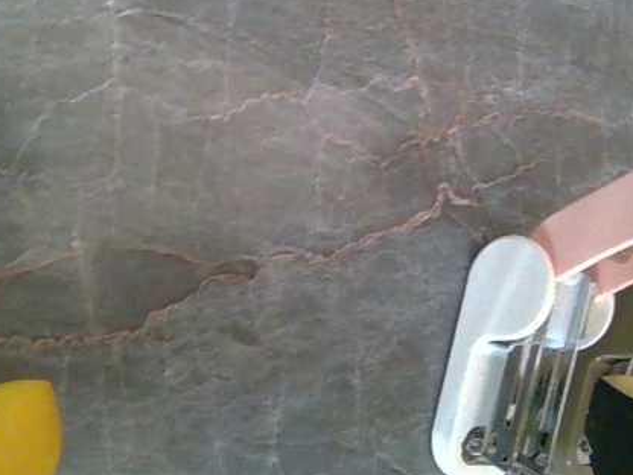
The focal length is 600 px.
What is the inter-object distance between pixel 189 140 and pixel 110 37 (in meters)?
0.024

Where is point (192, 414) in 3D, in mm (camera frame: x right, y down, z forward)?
(-25, 36, 125)

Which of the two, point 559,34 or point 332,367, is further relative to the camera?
point 559,34

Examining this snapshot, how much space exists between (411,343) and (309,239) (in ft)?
0.136

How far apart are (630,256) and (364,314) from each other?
0.067m

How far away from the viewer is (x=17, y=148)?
0.102 metres

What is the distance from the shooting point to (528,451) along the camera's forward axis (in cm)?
15.0

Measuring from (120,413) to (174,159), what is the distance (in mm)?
50

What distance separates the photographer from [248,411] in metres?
0.132

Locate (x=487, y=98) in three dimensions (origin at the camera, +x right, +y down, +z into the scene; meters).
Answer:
(0.046, -0.037, 0.158)

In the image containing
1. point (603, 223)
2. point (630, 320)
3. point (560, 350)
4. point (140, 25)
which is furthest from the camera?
point (630, 320)

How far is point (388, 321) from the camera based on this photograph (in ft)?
0.491

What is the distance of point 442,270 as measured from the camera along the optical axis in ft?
0.514

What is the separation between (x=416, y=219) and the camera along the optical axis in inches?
5.90

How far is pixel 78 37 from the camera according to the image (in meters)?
0.104

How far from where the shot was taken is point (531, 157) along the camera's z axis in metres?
0.169

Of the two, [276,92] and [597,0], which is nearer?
[276,92]

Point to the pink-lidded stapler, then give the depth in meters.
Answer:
[504,370], 0.155 meters
